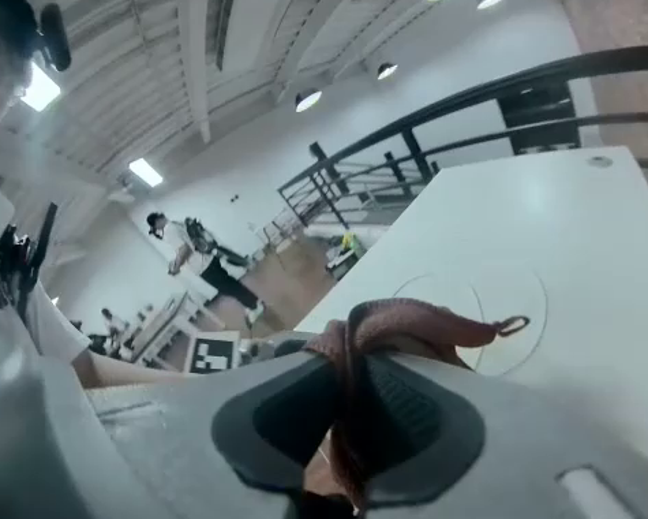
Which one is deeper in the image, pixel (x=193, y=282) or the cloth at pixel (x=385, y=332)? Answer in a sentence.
Between the cloth at pixel (x=385, y=332) and pixel (x=193, y=282), the object deeper in the scene is pixel (x=193, y=282).

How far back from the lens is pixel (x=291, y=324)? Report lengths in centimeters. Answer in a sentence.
The camera depth at pixel (x=291, y=324) is 201.4 cm.

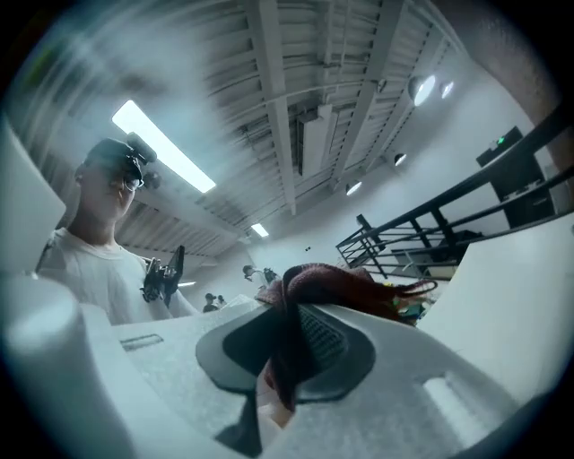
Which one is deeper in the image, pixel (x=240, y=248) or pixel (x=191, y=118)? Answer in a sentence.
Between pixel (x=191, y=118) and pixel (x=240, y=248), the object deeper in the scene is pixel (x=240, y=248).

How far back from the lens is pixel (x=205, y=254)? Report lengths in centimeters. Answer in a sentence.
The camera depth at pixel (x=205, y=254) is 413.0 cm.

